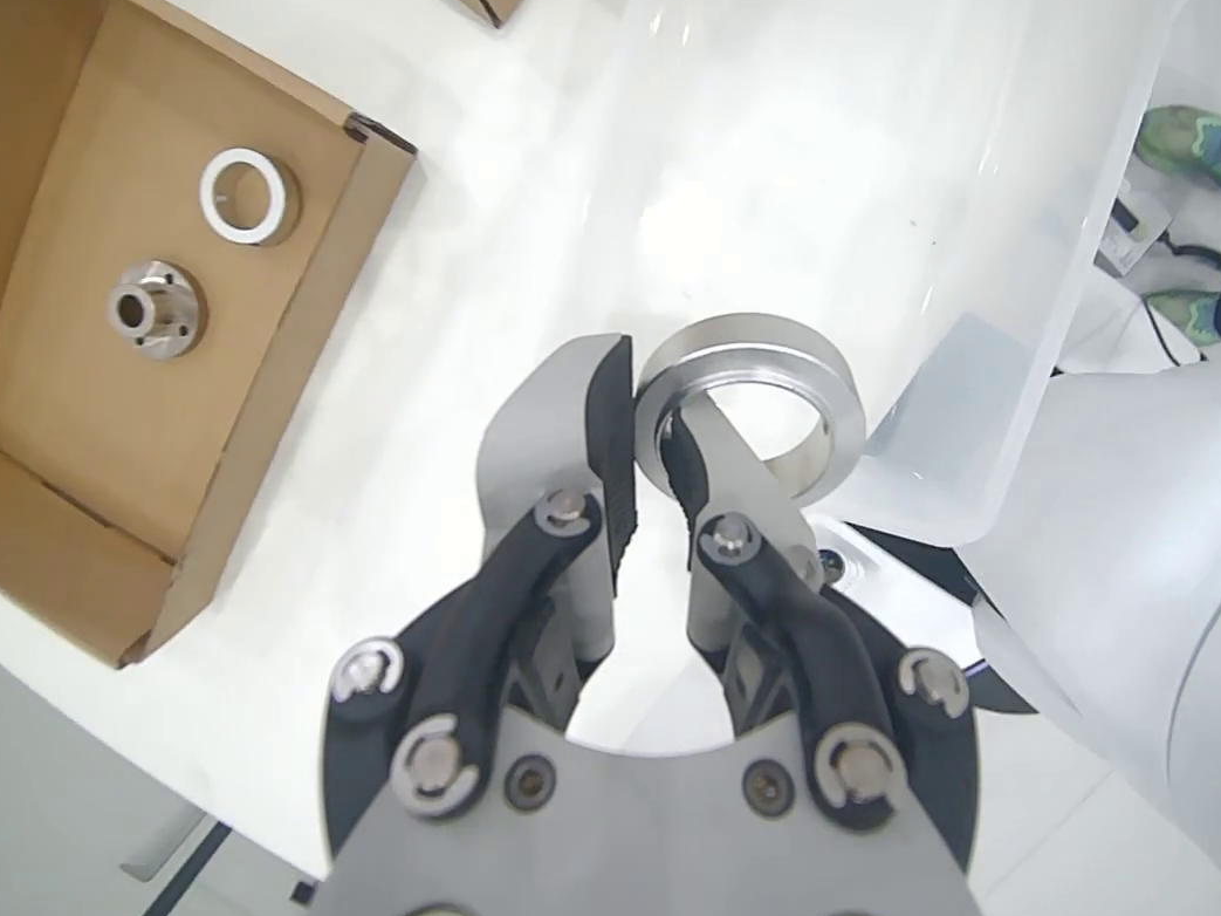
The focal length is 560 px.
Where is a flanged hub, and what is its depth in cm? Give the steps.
Location: (156, 310)
Edge pixels: (134, 345), (183, 271)
Size in the image = √((183 − 134)² + (345 − 271)²) = 89 px
Physical size ≈ 4.9 cm
Depth = focal length × physical size / size in the image = 560 × 4.9 / 89 = 30.8 cm
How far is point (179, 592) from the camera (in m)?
0.29
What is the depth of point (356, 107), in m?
0.30
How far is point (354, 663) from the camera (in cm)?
6.9
